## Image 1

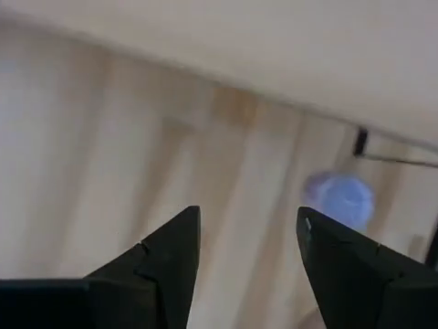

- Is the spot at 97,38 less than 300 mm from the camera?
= Yes
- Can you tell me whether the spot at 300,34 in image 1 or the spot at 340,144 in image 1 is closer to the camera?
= spot at 300,34 in image 1
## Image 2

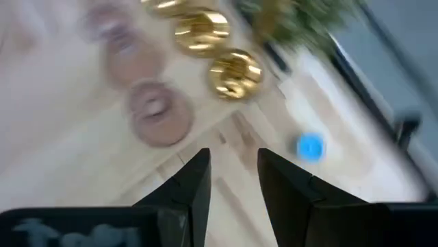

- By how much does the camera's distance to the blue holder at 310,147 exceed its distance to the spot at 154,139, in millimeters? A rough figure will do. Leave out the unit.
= 137
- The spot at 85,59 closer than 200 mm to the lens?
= No
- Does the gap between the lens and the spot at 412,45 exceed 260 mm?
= Yes
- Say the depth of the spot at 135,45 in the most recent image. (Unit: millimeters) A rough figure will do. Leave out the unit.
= 268
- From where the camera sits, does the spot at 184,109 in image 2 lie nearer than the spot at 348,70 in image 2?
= Yes
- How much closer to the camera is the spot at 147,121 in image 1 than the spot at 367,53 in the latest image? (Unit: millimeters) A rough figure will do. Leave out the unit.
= 164
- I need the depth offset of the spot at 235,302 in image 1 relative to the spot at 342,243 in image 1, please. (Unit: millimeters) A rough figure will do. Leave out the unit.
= 245
